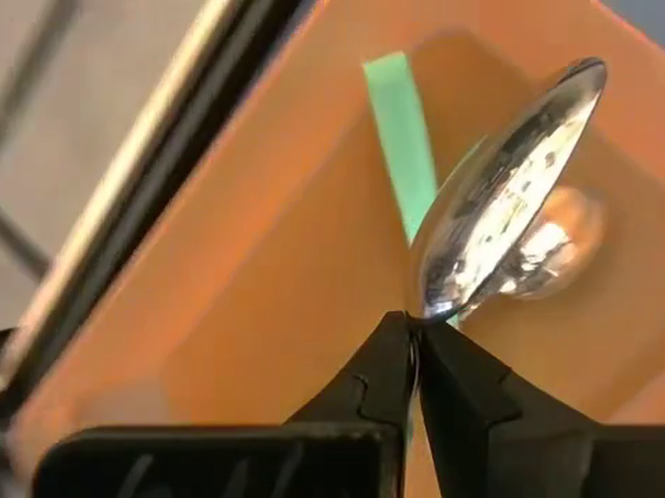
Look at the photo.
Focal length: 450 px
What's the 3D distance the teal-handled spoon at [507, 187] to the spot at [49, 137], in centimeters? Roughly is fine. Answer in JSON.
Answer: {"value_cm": 157}
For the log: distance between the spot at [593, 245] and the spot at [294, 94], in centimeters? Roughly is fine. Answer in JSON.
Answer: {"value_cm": 13}
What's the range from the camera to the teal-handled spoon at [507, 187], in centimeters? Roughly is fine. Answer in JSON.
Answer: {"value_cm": 10}
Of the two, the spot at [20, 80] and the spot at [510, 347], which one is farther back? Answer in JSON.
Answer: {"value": "spot at [20, 80]"}
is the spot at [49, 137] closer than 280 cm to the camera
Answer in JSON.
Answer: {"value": true}
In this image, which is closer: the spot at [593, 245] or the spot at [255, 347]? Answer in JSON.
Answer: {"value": "spot at [593, 245]"}
